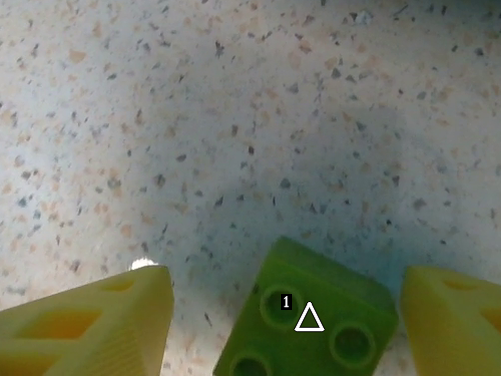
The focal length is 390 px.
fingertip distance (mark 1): 1.1 cm
